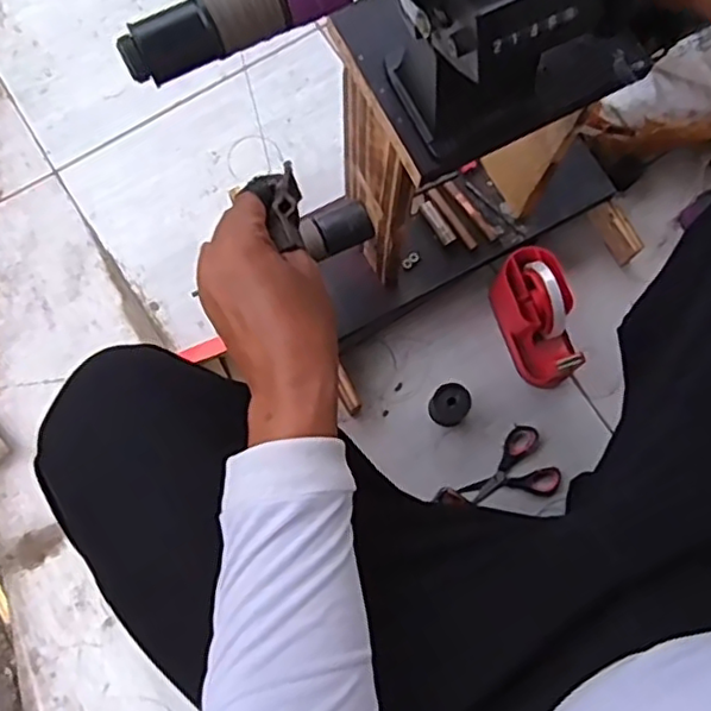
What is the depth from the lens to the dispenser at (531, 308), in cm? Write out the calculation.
Opposite edges: (511, 253), (561, 383)
True size across the view ≈ 16.0 cm
Size in the image = sqrt((561 - 511)^2 + (383 - 253)^2) = 139 px
Focal length ≈ 730 px
Depth = focal length * true size / size in the image = 730 * 16.0 / 139 = 84.0 cm
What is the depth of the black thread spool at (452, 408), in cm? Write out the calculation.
Opposite edges: (449, 382), (449, 427)
True size across the view ≈ 5.2 cm
Size in the image = 427 - 382 = 45 px
Depth = focal length * true size / size in the image = 730 * 5.2 / 45 = 84.4 cm
